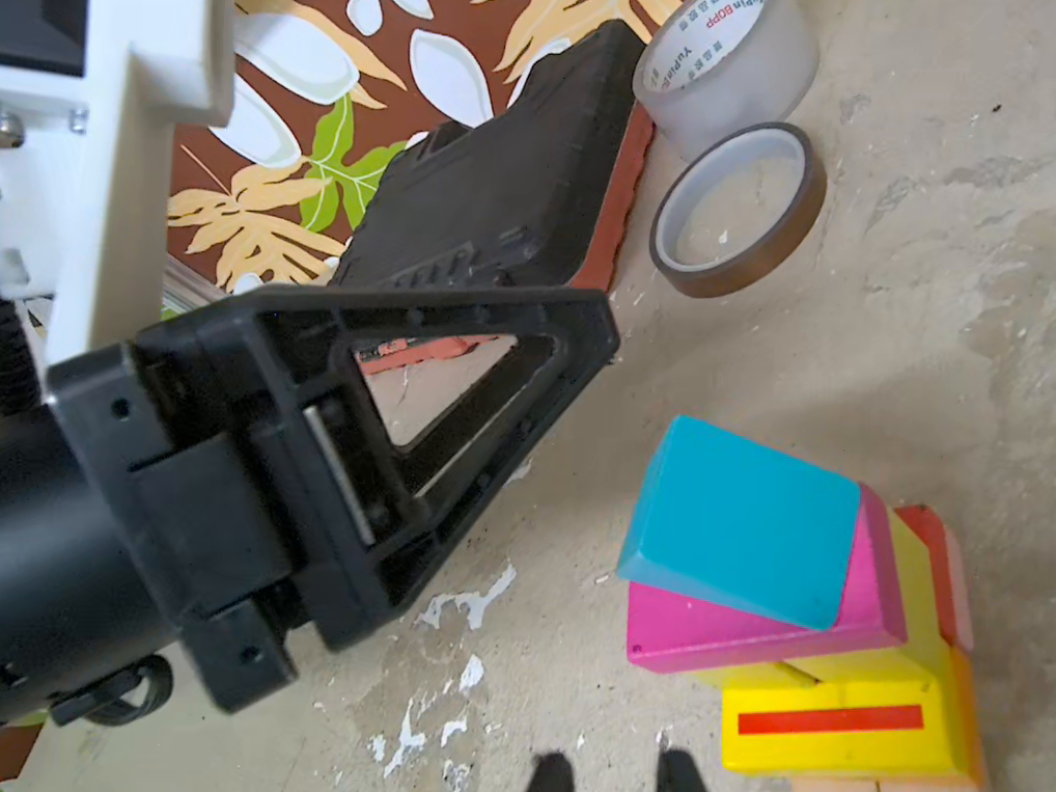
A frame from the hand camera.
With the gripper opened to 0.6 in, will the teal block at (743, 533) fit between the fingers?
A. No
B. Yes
A
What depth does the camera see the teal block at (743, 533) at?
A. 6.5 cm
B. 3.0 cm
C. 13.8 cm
C
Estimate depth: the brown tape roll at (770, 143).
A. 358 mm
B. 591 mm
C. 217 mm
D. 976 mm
A
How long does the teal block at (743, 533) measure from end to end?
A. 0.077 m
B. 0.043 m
B
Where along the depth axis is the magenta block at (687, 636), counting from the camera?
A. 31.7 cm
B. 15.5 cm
B
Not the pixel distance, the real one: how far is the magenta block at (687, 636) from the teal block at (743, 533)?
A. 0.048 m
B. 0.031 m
B
